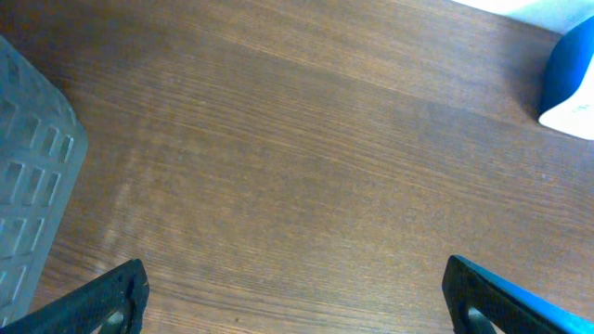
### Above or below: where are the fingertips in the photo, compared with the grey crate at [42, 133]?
In the photo, the fingertips are below the grey crate at [42, 133].

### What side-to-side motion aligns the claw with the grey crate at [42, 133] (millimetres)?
It's 183 mm to the left.

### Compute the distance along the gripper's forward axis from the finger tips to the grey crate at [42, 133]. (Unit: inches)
5.1 in more.

